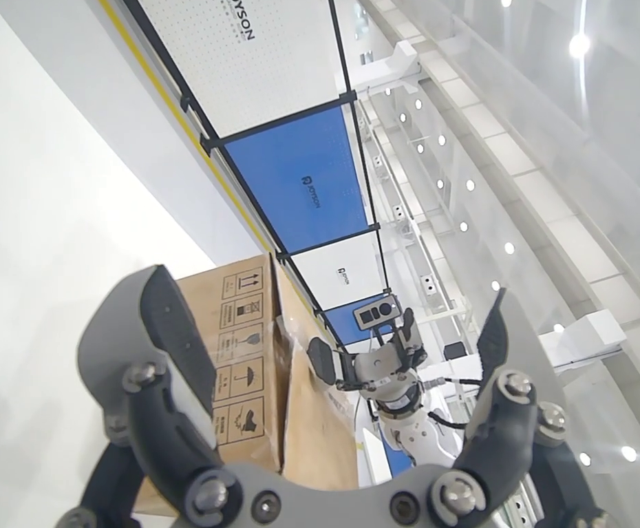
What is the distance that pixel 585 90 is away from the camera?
4.81 metres

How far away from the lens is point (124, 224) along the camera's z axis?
409mm

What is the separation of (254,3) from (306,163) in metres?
1.14

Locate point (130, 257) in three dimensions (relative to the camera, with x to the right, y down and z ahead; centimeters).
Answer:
(-22.8, -0.8, 40.0)

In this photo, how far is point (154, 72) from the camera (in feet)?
6.59

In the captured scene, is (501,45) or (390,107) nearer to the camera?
(501,45)

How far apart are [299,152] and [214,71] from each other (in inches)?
32.70

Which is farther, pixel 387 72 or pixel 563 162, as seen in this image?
pixel 387 72

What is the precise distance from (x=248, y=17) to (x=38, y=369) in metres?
2.25

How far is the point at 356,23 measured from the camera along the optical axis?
289.64 inches

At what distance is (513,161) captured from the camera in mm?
5894

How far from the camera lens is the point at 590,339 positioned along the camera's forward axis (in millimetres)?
4760

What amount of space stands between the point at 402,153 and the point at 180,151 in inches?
278.53

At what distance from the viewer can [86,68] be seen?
55.56 inches

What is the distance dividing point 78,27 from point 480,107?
22.513 feet

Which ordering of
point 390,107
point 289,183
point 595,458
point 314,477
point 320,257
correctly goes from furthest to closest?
point 390,107 → point 595,458 → point 320,257 → point 289,183 → point 314,477

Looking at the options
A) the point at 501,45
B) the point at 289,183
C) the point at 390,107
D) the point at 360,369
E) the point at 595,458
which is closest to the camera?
the point at 360,369

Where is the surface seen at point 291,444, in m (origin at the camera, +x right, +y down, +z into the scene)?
(-0.024, 0.149, 0.264)

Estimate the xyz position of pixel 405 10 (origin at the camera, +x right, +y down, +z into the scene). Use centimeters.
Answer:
(196.4, -587.5, 751.1)

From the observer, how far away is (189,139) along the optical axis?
226.0 cm

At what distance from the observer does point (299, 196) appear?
120.22 inches

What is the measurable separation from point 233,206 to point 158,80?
3.292 feet

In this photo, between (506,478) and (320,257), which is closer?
(506,478)
